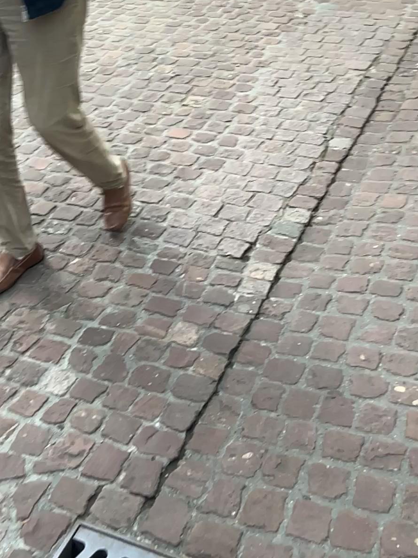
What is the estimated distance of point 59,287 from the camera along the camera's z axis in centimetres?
234

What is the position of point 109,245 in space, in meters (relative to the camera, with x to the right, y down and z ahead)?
(-0.34, -0.11, 2.51)

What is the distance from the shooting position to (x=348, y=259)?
2.41 metres

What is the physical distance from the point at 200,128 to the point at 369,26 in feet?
5.02

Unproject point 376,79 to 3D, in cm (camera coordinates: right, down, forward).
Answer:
(80, -95, 359)

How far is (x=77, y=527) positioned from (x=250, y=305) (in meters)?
0.87

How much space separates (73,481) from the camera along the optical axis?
68.9 inches

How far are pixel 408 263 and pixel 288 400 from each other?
0.69 meters

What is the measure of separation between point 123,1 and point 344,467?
3844 millimetres

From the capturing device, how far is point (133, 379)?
6.62 feet

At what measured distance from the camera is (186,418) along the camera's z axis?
190cm

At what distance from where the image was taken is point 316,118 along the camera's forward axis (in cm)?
329

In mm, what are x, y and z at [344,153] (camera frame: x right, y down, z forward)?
(543, -502, 3020)

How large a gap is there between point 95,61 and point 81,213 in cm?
153

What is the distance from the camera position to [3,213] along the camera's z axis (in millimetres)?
2330

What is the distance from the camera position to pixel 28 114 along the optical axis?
7.13 ft

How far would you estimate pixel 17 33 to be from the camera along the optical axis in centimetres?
203
